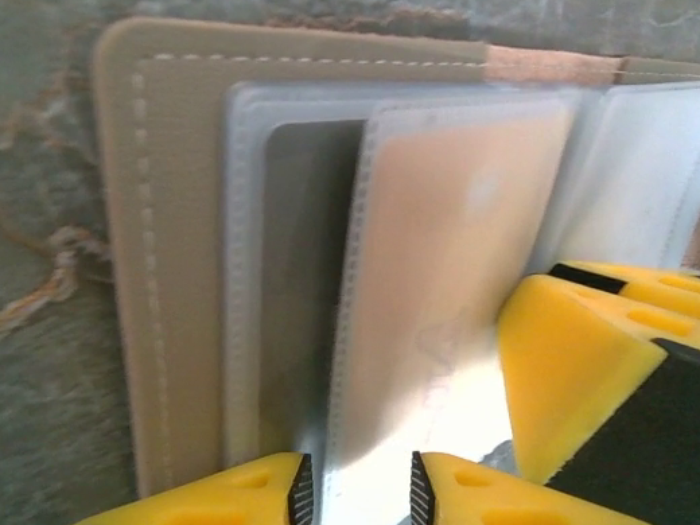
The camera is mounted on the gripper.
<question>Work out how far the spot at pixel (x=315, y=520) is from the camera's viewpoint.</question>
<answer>About 0.104 meters</answer>
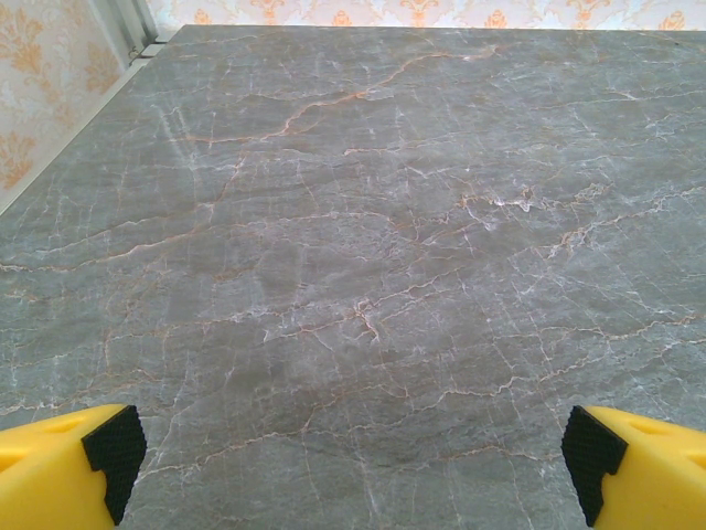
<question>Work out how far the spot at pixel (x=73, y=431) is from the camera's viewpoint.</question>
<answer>About 0.076 meters</answer>
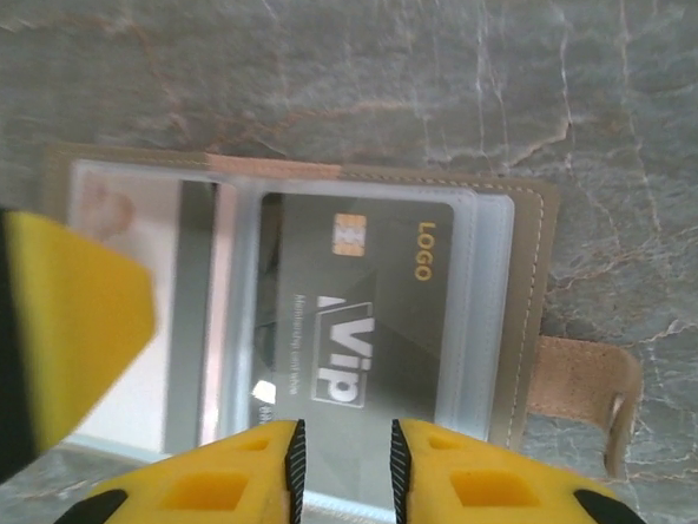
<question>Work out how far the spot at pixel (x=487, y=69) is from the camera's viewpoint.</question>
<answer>About 0.125 meters</answer>
